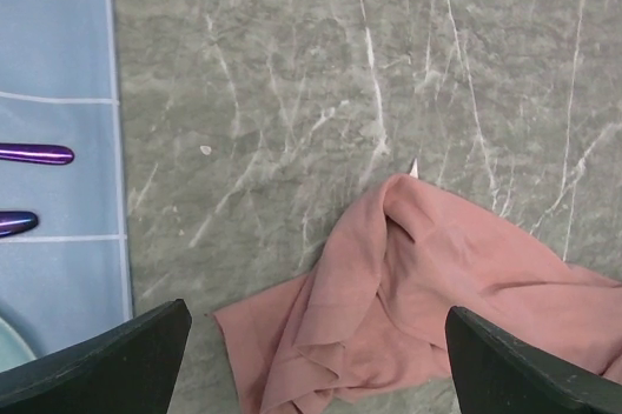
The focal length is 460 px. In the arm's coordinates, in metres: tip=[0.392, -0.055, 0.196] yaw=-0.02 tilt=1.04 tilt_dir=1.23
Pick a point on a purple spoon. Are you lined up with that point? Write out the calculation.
Purple spoon: pixel (47, 154)
Going straight down, the gripper lands at: (196, 302)
Offset right in the image ~ -0.091 m
Offset up in the image ~ 0.085 m
Image right, in the arm's axes = (cos(yaw), sin(yaw)) = (cos(-0.02), sin(-0.02)) = (1.000, -0.020)
Image up, in the arm's axes = (-sin(yaw), cos(yaw)) = (0.020, 1.000)
Move = offset right * image right + offset up * image up = -0.091 * (1.000, -0.020) + 0.085 * (0.020, 1.000) = (-0.089, 0.087) m
New position = tip + move = (0.392, -0.055) + (-0.089, 0.087) = (0.303, 0.032) m
Distance to move = sqrt((-0.089)**2 + 0.087**2) = 0.124 m
Lined up (within 0.02 m)? 0.124 >= 0.02, so no
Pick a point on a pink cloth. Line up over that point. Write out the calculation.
Pink cloth: pixel (351, 331)
Going straight down, the gripper lands at: (196, 302)
Offset right in the image ~ 0.097 m
Offset up in the image ~ -0.018 m
Image right, in the arm's axes = (cos(yaw), sin(yaw)) = (cos(-0.02), sin(-0.02)) = (1.000, -0.020)
Image up, in the arm's axes = (-sin(yaw), cos(yaw)) = (0.020, 1.000)
Move = offset right * image right + offset up * image up = 0.097 * (1.000, -0.020) + (-0.018) * (0.020, 1.000) = (0.097, -0.020) m
New position = tip + move = (0.392, -0.055) + (0.097, -0.020) = (0.489, -0.075) m
Distance to move = sqrt(0.097**2 + (-0.020)**2) = 0.099 m
Lined up before the move (within 0.02 m)? 0.099 >= 0.02, so no
